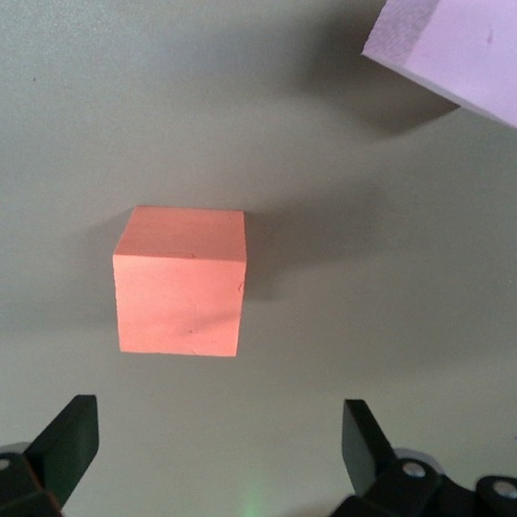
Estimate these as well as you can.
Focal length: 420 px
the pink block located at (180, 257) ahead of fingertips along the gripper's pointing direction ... 1.4 inches
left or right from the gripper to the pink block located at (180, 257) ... left
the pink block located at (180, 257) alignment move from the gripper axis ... 0.8 inches left, 2.4 inches up
